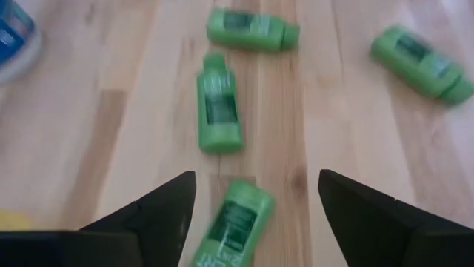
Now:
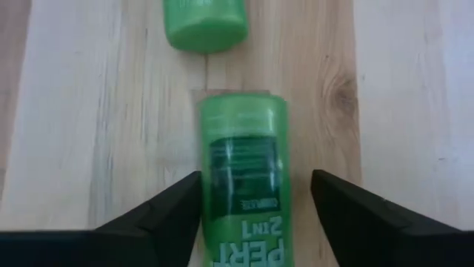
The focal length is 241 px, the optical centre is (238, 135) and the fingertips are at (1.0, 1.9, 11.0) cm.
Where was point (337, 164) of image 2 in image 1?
[295, 225]
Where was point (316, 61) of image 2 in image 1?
[283, 161]
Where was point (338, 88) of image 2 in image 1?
[296, 177]
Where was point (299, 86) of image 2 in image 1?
[273, 175]
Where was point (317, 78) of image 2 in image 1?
[283, 171]
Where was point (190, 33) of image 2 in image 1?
[213, 146]
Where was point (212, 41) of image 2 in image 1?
[224, 150]
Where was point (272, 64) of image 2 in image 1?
[257, 161]
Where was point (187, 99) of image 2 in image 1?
[207, 180]
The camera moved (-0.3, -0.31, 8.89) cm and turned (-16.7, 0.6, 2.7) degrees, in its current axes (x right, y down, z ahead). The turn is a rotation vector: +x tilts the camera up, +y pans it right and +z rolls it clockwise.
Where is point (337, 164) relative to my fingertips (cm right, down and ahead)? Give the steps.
Match in image 1: (295, 225)
Lens distortion: small
With the camera's turn undone = (295, 225) rotated by (16.7, -0.6, -2.7) degrees = (291, 148)
Parallax in x = 291 - 337 = -46 px
Pixels from centre = 291 - 238 = 53 px
Depth = (focal length * move right - pixels from centre * move ahead) / parallax = (241 * (-0.3) - 53 * 8.89) / (-46) = (-72.3 - 471.17) / (-46) = -543.47 / (-46) = 11.8 cm
Right of the camera = (x - centre x) * depth / focal length = (337 - 238) * 11.8 / 241 = 4.8 cm
Down from the camera = (y - centre y) * depth / focal length = (164 - 135) * 11.8 / 241 = 1.4 cm
From the fingertips = (right, down, depth) - fingertips = (4.8, 1.4, 11.8) - (1.0, 1.9, 11.0) = (3.8, -0.5, 0.8) cm
Between the fingers? maybe
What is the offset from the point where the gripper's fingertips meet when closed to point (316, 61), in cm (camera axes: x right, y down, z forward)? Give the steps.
Match in image 1: (283, 161)
Lens distortion: small
With the camera's turn undone = (283, 161) rotated by (16.7, -0.6, -2.7) degrees = (280, 88)
Parallax in x = 280 - 316 = -36 px
Pixels from centre = 280 - 238 = 42 px
Depth = (focal length * move right - pixels from centre * move ahead) / parallax = (241 * (-0.3) - 42 * 8.89) / (-36) = (-72.3 - 373.38) / (-36) = -445.68 / (-36) = 12.4 cm
Right of the camera = (x - centre x) * depth / focal length = (316 - 238) * 12.4 / 241 = 4.0 cm
Down from the camera = (y - centre y) * depth / focal length = (61 - 135) * 12.4 / 241 = -3.8 cm
From the fingertips = (right, down, depth) - fingertips = (4.0, -3.8, 12.4) - (1.0, 1.9, 11.0) = (3.0, -5.7, 1.4) cm
Between the fingers? no
